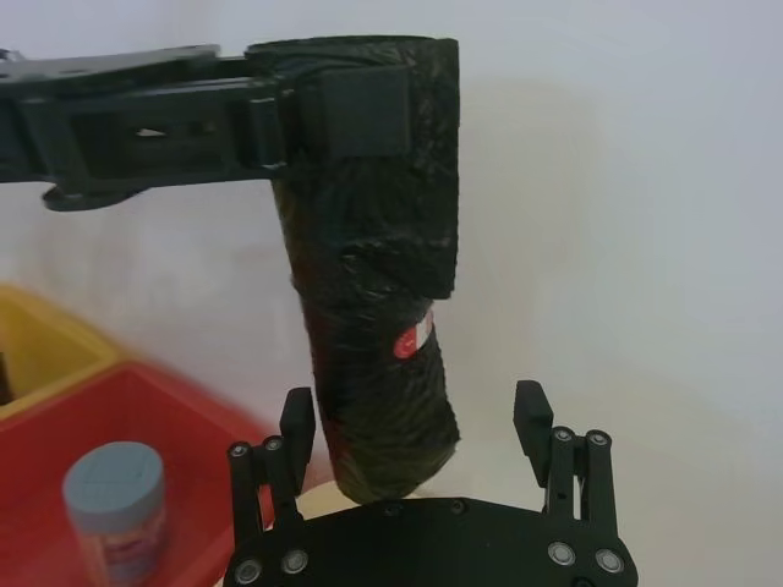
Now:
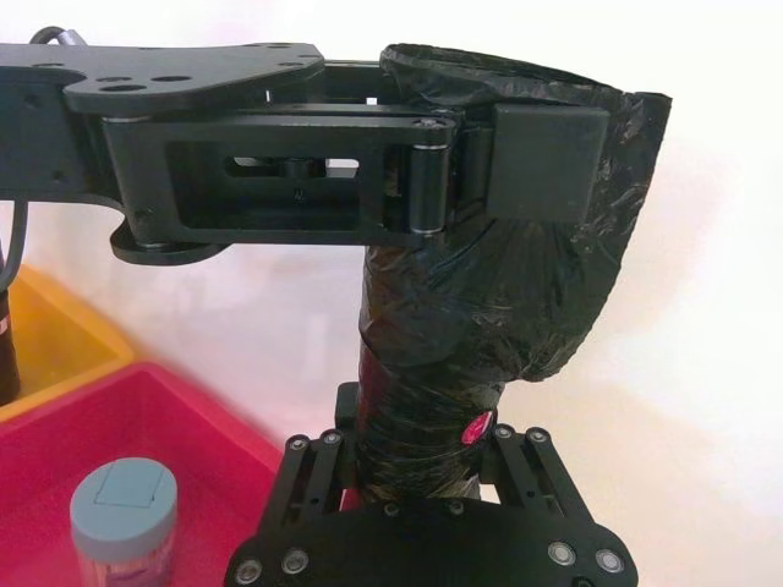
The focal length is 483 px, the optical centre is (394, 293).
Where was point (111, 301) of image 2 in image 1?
[93, 309]
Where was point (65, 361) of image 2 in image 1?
[54, 370]
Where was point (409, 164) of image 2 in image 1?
[251, 116]
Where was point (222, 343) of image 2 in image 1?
[197, 335]
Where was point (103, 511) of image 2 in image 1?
[95, 489]
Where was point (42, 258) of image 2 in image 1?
[23, 277]
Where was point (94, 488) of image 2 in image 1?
[85, 470]
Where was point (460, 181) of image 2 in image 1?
[301, 131]
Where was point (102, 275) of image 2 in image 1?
[81, 286]
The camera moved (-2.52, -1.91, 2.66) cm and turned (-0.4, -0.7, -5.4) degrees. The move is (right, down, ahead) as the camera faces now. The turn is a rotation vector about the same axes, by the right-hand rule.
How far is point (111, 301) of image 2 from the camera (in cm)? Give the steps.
Same point in image 1: (93, 309)
Lens distortion: small
With the camera's turn undone = (93, 309) rotated by (0.4, 0.7, 5.4) degrees = (101, 278)
Shift in y = 278 - 301 = -23 px
Pixels from centre = 278 - 293 = -15 px
Depth = (focal length * move down - pixels from centre * move ahead) / shift = (483 * (-1.91) - (-15) * 2.66) / (-23) = (-922.53 - (-39.9)) / (-23) = -882.63 / (-23) = 38.4 cm
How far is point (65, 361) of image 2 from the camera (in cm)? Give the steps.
Same point in image 1: (54, 370)
Lens distortion: small
With the camera's turn undone = (54, 370) rotated by (0.4, 0.7, 5.4) degrees = (58, 334)
Shift in y = 334 - 361 = -27 px
Pixels from centre = 334 - 293 = 41 px
Depth = (focal length * move down - pixels from centre * move ahead) / shift = (483 * (-1.91) - 41 * 2.66) / (-27) = (-922.53 - 109.06) / (-27) = -1031.59 / (-27) = 38.2 cm
